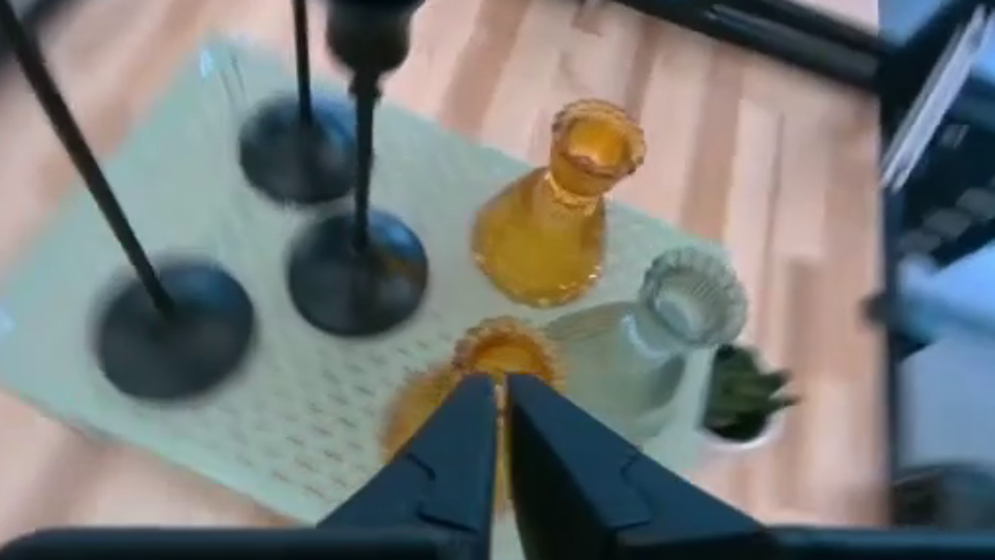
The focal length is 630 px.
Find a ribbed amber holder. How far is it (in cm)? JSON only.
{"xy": [539, 233], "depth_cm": 30.4}
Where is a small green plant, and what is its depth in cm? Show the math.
Pixel: (746, 387)
Edges: (747, 428), (759, 359)
Size in the image = sqrt((759 - 747)^2 + (428 - 359)^2) = 70 px
Actual size ≈ 4.5 cm
Depth = focal length * actual size / size in the image = 630 * 4.5 / 70 = 40.5 cm
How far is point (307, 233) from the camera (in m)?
0.315
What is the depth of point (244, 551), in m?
0.035
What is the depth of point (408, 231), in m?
0.325
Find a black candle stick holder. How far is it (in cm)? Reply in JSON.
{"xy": [174, 324], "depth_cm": 27.0}
